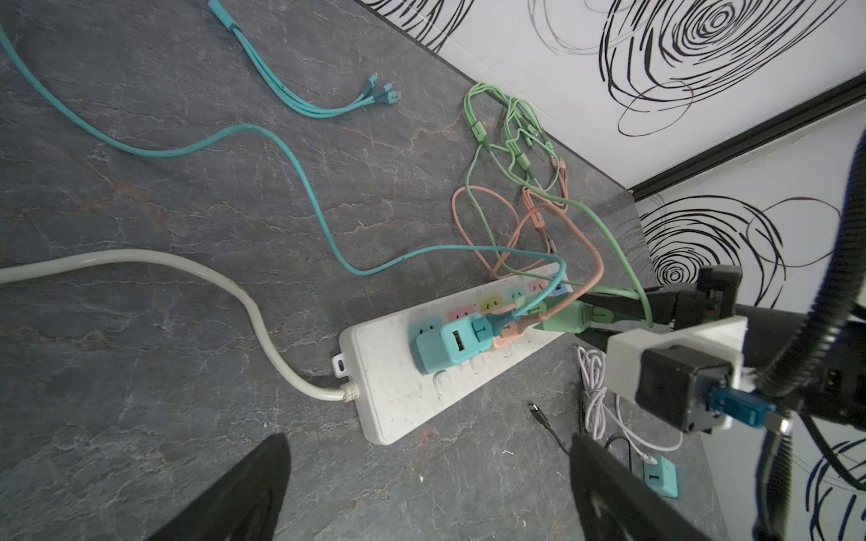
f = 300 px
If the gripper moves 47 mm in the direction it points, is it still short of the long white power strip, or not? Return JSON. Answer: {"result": true}
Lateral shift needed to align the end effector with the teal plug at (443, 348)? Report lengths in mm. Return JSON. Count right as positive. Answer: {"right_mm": 9}
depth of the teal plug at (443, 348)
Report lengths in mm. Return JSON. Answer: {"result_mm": 201}
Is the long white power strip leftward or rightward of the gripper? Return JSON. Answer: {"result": "left"}
